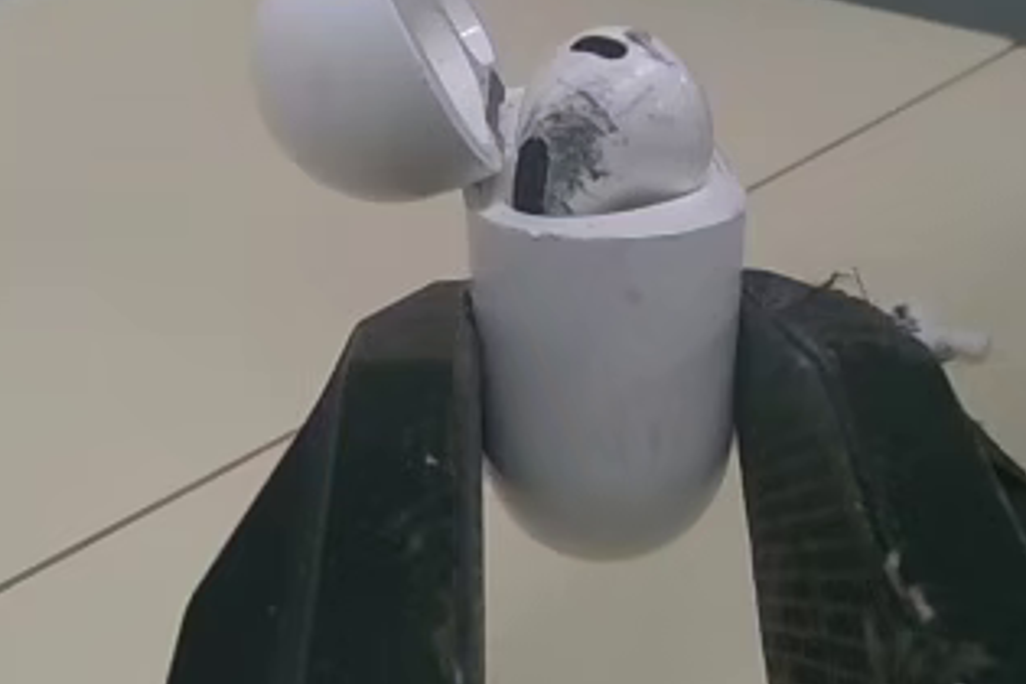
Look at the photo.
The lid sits 3 in from the camera.
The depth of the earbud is 3 in.
